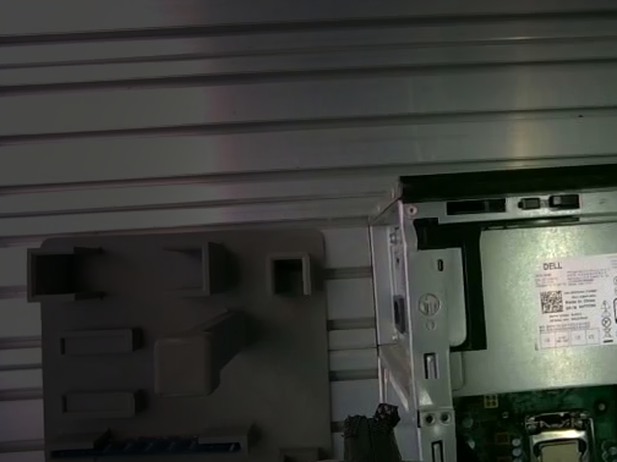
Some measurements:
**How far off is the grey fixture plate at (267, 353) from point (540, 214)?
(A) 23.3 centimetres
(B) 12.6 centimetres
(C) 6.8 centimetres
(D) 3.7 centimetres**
(A) 23.3 centimetres

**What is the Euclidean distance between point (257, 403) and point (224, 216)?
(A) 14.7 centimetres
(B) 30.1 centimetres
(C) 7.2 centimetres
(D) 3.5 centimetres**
(A) 14.7 centimetres

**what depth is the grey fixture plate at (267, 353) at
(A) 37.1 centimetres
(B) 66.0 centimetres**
(A) 37.1 centimetres

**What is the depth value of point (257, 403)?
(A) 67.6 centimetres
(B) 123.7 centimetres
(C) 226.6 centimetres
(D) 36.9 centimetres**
(D) 36.9 centimetres

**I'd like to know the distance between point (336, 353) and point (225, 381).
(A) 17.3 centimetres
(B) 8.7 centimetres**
(B) 8.7 centimetres

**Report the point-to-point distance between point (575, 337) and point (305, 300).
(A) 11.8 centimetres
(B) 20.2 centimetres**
(B) 20.2 centimetres

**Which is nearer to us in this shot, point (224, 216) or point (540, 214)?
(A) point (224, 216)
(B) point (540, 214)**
(B) point (540, 214)

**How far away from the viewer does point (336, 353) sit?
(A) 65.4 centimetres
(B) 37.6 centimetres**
(B) 37.6 centimetres

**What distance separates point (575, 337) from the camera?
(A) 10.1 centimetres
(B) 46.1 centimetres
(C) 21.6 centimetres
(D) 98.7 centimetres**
(C) 21.6 centimetres

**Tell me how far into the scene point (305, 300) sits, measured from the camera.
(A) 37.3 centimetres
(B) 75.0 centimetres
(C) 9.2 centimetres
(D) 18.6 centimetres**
(A) 37.3 centimetres

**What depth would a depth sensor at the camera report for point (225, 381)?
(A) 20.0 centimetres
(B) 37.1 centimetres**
(B) 37.1 centimetres

